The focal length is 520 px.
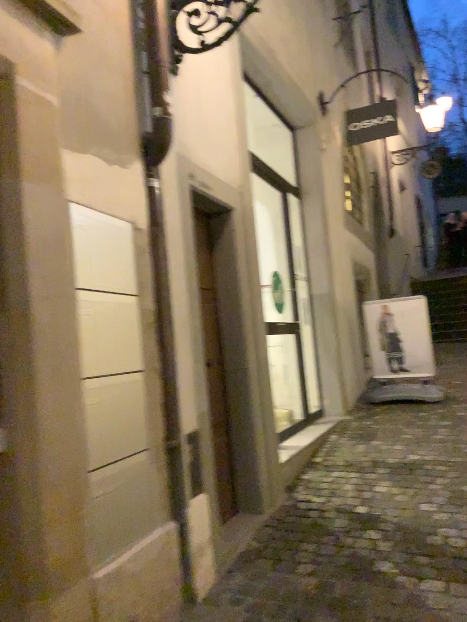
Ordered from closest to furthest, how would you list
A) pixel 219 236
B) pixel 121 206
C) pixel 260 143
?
pixel 121 206
pixel 219 236
pixel 260 143

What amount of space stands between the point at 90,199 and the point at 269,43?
3021 mm

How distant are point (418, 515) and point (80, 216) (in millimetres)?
2422

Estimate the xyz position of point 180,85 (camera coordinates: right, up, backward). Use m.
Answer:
(-0.27, 1.14, -2.68)

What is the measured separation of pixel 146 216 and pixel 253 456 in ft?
5.57

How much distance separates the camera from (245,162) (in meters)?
3.50

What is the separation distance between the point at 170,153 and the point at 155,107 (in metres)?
0.22

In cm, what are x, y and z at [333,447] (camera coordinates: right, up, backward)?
(82, -117, -423)

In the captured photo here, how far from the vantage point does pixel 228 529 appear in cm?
287

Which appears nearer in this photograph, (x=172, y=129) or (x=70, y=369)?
(x=70, y=369)

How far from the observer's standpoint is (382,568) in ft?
7.87

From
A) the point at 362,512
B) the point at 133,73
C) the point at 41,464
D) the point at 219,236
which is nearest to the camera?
the point at 41,464

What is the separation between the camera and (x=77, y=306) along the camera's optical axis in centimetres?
180

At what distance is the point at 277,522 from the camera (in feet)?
9.88

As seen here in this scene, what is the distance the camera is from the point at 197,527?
2.32 meters

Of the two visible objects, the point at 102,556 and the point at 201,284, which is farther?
the point at 201,284

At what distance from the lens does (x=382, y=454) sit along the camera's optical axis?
3.94 meters

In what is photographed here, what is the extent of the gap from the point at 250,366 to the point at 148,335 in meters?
1.23

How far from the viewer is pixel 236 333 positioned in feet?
10.9

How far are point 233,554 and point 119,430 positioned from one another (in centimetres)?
115

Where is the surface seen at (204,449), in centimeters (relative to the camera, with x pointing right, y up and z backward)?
(-14, -70, -251)

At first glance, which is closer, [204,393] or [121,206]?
[121,206]

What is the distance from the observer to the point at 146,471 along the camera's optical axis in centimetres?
207
